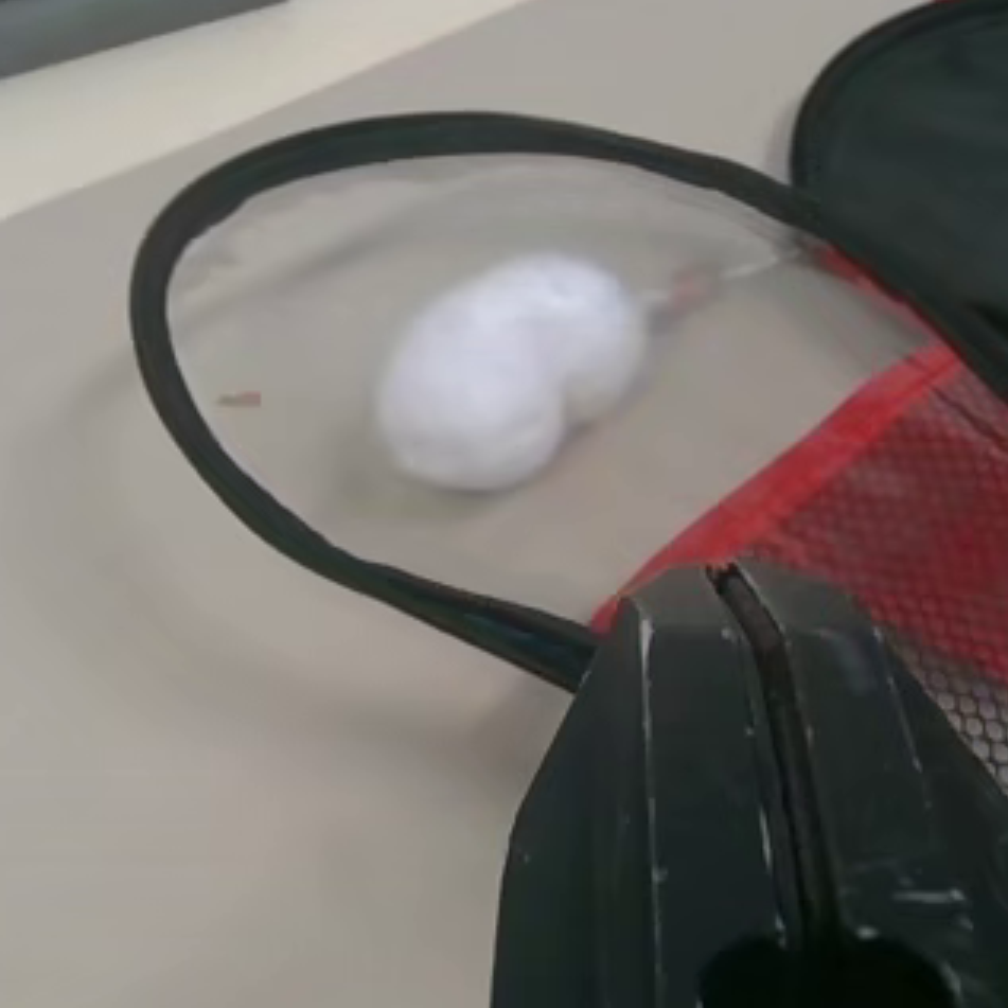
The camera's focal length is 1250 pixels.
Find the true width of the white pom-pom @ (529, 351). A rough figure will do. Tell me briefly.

To grasp the white pom-pom @ (529, 351), the gripper must open about 4 cm.

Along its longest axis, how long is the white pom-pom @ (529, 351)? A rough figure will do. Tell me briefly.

Measured along its longest side, the white pom-pom @ (529, 351) is about 6 cm.

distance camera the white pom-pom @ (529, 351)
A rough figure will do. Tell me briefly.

The camera sees the white pom-pom @ (529, 351) at a depth of 25 cm.

